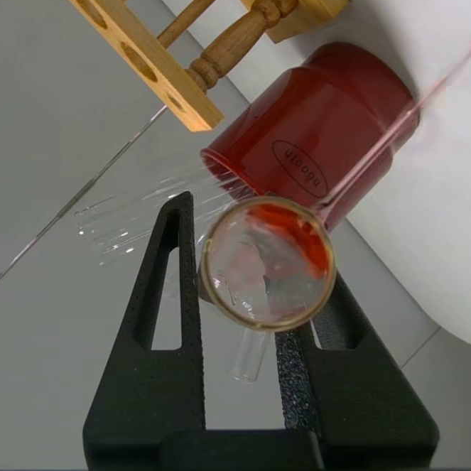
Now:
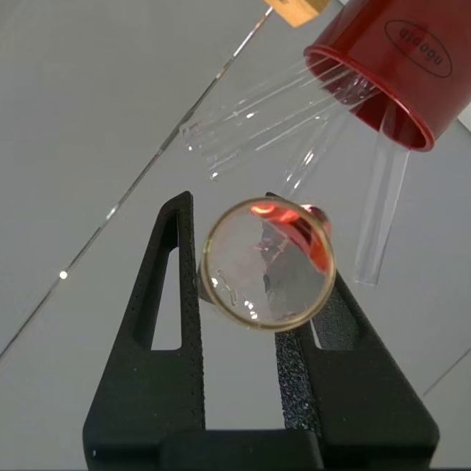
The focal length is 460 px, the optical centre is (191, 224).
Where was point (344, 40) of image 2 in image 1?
[237, 149]
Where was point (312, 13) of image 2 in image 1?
[207, 127]
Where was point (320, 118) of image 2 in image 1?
[218, 200]
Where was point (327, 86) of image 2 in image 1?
[224, 185]
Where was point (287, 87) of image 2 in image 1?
[188, 168]
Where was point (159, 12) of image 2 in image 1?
[68, 82]
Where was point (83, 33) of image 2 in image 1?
out of view
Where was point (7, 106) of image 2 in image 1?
out of view
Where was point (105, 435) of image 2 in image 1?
on the gripper
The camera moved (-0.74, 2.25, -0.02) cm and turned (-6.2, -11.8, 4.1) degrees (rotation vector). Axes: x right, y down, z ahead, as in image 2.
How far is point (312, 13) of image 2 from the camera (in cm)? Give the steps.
Same point in image 1: (207, 127)
Lens distortion: small
Without the rotation = (207, 127) rotated by (6.2, 11.8, -4.1) degrees = (297, 65)
Disparity in y = 65 - 13 = 52 px
Pixels from centre = 65 - 224 = -159 px
Depth = (focal length × move down - pixels from centre × move ahead) / disparity = (460 × 2.25 - (-159) × (-0.02)) / 52 = (1035 - 3.18) / 52 = 1031.82 / 52 = 19.8 cm
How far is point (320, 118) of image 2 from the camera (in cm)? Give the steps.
Same point in image 1: (218, 200)
Lens distortion: small
Without the rotation = (218, 200) rotated by (6.2, 11.8, -4.1) degrees = (313, 142)
Disparity in y = 142 - 118 = 24 px
Pixels from centre = 142 - 224 = -82 px
Depth = (focal length × move down - pixels from centre × move ahead) / disparity = (460 × 2.25 - (-82) × (-0.02)) / 24 = (1035 - 1.64) / 24 = 1033.36 / 24 = 43.1 cm
